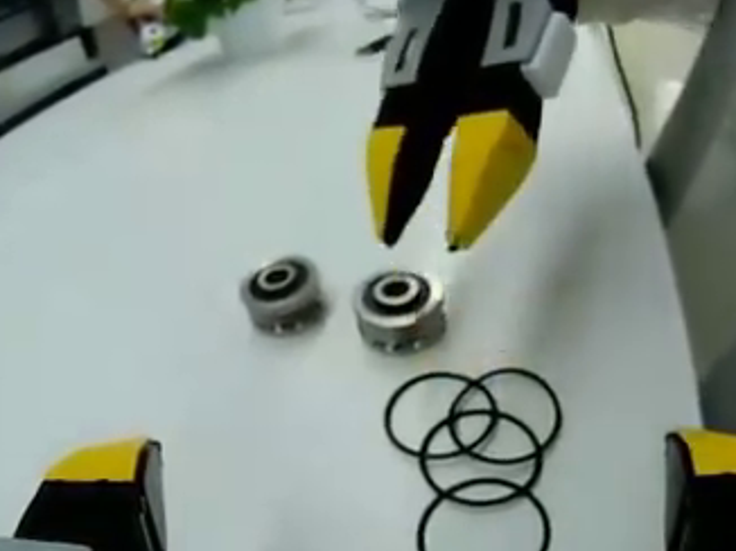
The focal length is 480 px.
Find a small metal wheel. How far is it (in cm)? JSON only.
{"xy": [285, 299], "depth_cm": 22.0}
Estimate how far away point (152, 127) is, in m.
0.554
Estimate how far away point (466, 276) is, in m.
0.246
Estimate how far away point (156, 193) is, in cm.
38.2
